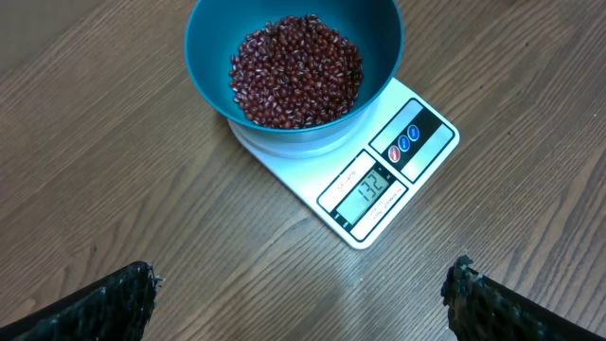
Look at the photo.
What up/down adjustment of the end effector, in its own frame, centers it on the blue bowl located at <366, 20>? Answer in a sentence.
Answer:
In the end effector's frame, the vertical correction needed to align with the blue bowl located at <366, 20> is 7.3 centimeters up.
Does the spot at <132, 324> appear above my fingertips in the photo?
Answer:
Nope.
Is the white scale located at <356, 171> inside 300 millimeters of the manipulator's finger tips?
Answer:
yep
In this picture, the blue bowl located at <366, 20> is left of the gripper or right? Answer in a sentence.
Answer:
To line up with the blue bowl located at <366, 20>, the gripper must shift right.
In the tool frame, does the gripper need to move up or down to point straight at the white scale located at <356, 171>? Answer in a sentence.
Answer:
In the end effector's frame, pointing straight at the white scale located at <356, 171> requires the gripper to move down.
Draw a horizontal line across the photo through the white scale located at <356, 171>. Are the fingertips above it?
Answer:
Nope.
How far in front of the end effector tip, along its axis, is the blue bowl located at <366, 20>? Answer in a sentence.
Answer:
The remaining forward travel before the fingers are even with the blue bowl located at <366, 20> is 23.2 centimeters.
